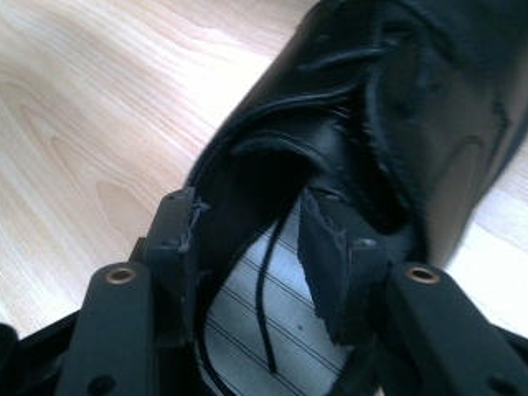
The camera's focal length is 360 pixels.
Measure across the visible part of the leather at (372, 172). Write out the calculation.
True size ≈ 6.9 cm
Edges: (248, 94), (463, 229)
Size in pixels = √((463 − 248)² + (229 − 94)²) = 254 px
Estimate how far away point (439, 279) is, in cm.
6.9
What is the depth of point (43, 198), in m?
0.25
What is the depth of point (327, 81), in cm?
8.2
